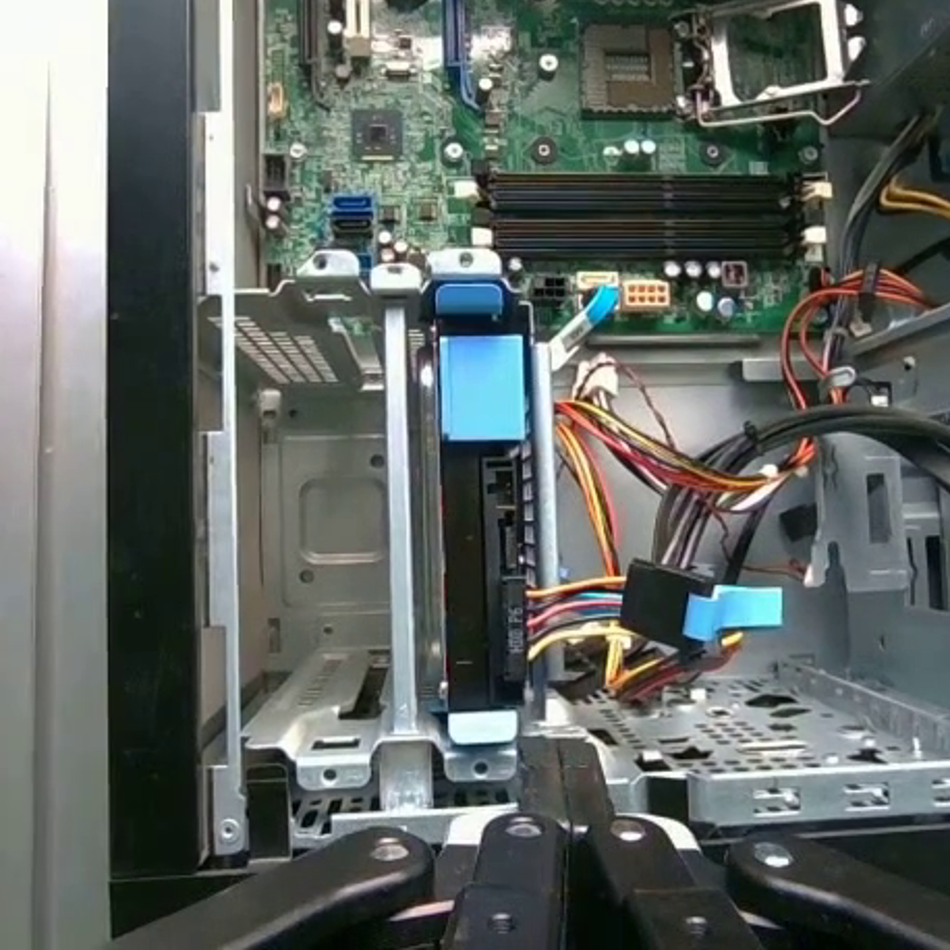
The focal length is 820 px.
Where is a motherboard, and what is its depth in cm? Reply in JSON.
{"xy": [496, 100], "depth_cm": 36.6}
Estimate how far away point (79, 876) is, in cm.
34.8
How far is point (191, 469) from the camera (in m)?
0.19
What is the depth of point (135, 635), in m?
0.18
